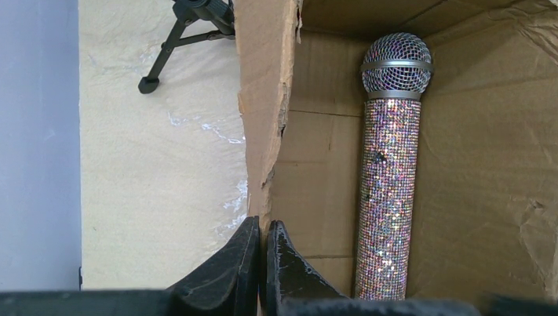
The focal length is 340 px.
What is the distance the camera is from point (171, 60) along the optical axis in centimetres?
33.6

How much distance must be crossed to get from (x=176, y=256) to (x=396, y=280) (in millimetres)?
210

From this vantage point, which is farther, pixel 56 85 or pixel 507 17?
pixel 56 85

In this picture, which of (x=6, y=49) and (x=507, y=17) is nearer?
(x=507, y=17)

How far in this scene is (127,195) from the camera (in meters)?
0.348

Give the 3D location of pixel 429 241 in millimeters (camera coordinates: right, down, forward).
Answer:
(111, 62, 245)

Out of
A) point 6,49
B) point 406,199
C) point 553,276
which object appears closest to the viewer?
point 553,276

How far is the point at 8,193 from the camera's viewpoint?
320 millimetres

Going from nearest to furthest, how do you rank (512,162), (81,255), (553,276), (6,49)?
(553,276) < (512,162) < (6,49) < (81,255)

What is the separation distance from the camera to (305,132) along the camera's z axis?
0.270 meters

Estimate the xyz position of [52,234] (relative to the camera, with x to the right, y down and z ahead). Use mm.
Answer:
(-245, 83, 363)

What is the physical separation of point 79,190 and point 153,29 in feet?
0.610

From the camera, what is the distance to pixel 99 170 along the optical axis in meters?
0.355

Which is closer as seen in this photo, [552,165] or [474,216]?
[552,165]

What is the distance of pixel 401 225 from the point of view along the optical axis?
0.823 ft

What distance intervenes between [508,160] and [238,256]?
17.6cm

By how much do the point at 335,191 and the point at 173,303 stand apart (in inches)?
9.89

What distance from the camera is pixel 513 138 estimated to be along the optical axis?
19.0cm

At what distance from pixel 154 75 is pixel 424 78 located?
0.234 meters

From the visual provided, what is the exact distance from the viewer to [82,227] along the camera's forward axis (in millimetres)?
360

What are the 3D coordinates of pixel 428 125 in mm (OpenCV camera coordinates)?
(112, -24, 252)

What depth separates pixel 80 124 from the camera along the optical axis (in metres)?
0.359

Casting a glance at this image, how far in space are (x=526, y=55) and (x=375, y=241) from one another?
0.153m
